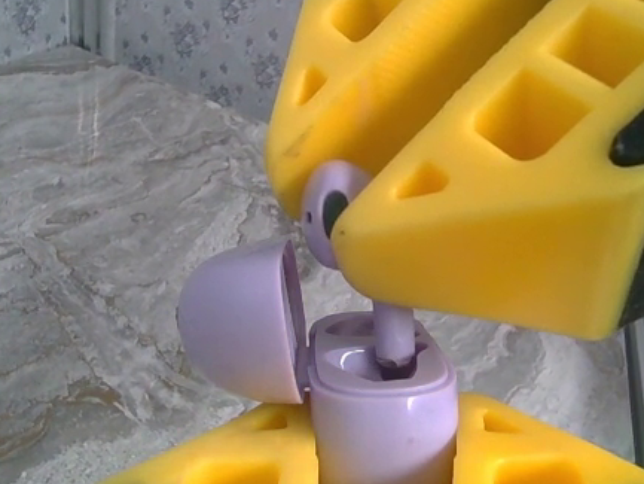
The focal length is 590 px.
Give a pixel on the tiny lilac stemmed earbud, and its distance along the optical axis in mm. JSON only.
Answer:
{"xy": [393, 335], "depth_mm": 79}

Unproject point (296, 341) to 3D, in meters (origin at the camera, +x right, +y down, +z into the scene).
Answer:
(-0.003, 0.014, 0.082)

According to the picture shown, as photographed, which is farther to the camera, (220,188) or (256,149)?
(256,149)

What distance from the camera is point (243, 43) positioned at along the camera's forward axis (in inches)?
28.60

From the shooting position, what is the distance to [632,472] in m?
0.064

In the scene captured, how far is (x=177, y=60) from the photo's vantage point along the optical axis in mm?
774

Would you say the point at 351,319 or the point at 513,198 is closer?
the point at 513,198

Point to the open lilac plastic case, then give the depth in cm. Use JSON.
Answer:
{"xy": [380, 419], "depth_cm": 7.2}

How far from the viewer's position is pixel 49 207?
0.497 m

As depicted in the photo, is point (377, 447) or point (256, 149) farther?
point (256, 149)

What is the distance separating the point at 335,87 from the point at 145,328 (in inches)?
14.62

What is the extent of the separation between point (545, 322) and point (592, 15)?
39mm

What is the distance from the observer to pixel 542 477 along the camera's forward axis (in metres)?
0.068

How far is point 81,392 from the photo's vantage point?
37.3 centimetres

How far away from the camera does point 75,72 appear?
68.4 centimetres

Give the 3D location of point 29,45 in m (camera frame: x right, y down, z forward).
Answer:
(-0.349, -0.236, 0.716)

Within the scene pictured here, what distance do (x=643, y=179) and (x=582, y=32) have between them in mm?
23

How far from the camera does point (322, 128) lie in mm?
82

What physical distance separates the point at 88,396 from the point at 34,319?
0.246 ft
